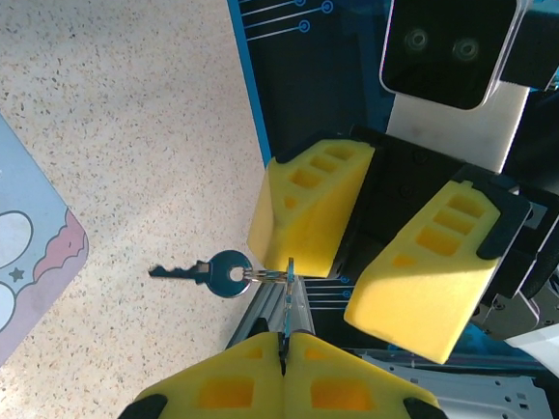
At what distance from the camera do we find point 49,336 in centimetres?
24.2

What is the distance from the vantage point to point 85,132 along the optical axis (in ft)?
0.928

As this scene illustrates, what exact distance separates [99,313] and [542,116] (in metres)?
0.313

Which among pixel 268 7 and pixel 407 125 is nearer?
pixel 407 125

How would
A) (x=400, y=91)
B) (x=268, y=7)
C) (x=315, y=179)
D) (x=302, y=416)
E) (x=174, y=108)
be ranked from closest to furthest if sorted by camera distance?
1. (x=302, y=416)
2. (x=315, y=179)
3. (x=400, y=91)
4. (x=174, y=108)
5. (x=268, y=7)

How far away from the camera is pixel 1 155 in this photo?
149mm

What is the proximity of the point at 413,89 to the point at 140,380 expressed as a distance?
308 mm

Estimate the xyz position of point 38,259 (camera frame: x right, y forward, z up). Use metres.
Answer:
(-0.104, 0.160, -0.021)

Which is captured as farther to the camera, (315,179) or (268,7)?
(268,7)

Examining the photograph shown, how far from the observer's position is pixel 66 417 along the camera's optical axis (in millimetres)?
247

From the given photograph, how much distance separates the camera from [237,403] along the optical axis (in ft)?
0.227

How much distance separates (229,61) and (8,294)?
1.492 ft

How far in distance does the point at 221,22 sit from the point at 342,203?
46.7 centimetres

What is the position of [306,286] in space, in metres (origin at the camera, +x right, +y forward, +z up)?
(0.056, 0.783, -0.160)

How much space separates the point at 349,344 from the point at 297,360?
2.583 ft

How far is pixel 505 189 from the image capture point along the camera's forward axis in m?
0.129

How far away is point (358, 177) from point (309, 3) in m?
0.523

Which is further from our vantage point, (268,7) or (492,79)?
(268,7)

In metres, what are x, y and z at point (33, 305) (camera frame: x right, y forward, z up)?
(-0.105, 0.157, -0.041)

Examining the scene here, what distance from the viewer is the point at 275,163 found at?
132mm

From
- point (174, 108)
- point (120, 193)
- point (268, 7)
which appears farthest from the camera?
point (268, 7)

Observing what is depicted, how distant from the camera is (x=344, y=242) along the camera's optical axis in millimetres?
162

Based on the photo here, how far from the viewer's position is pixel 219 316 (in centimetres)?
45.1
